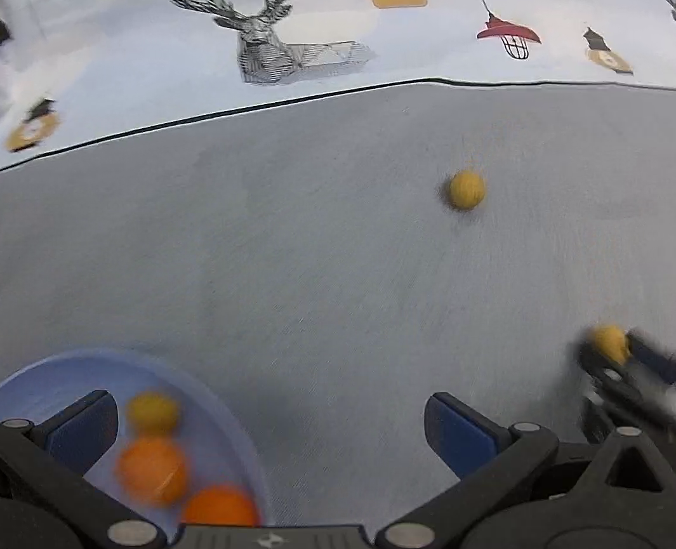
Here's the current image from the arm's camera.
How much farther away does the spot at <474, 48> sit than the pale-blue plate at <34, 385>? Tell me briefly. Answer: By about 18.5cm.
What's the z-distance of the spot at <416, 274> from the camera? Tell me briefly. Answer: Approximately 29.6cm.
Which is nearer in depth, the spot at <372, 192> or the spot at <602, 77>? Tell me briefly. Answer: The spot at <372, 192>, it seems.
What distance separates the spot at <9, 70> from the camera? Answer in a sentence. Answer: It's roughly 38.8cm from the lens.
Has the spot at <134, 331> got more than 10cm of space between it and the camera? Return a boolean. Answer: True
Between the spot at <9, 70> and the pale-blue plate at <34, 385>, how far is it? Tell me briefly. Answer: Around 38.1cm.
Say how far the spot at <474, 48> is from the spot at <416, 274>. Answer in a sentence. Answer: It's about 26.2cm.
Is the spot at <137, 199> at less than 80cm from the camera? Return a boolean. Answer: True
